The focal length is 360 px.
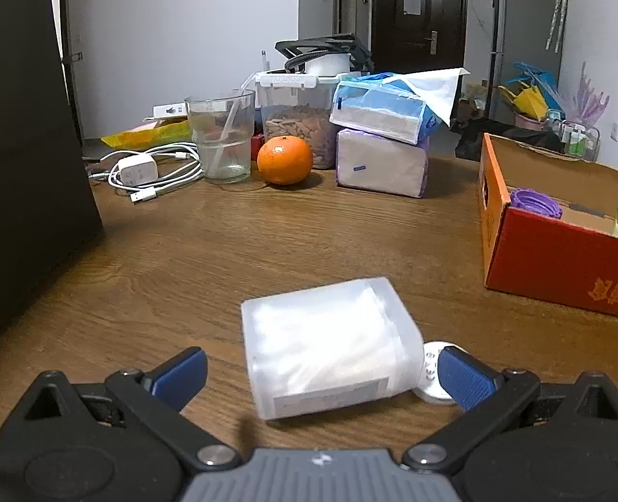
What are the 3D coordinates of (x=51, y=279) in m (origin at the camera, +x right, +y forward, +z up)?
(-0.242, 0.276, -0.025)

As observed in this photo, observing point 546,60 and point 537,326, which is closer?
point 537,326

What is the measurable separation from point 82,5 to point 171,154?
3937 mm

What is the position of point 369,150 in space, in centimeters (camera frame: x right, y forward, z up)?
(6.4, 37.8, 10.9)

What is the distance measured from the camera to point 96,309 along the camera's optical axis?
0.24m

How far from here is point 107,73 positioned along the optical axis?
2.97 meters

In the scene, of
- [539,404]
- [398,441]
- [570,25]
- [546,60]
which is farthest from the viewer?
[546,60]

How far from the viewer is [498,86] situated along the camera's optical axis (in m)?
2.27

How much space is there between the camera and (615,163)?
1.24 m

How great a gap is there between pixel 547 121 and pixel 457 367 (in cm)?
223.4

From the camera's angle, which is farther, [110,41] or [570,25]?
[110,41]

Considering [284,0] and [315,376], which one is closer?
[315,376]

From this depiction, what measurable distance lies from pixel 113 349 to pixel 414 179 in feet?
1.09

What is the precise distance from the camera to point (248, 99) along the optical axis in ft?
1.31

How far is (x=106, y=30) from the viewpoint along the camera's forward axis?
270.7cm

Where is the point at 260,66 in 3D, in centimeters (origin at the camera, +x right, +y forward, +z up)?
(-38.3, 249.5, 141.0)

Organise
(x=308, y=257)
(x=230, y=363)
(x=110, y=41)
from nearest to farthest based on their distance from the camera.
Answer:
(x=230, y=363), (x=308, y=257), (x=110, y=41)

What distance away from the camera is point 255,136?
48.5 cm

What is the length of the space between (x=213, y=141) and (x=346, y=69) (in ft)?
0.63

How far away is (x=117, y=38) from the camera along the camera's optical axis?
272.4 centimetres

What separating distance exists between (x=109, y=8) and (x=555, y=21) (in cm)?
396.9

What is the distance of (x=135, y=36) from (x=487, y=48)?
389.4 cm

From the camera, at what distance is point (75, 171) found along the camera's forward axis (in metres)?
0.30
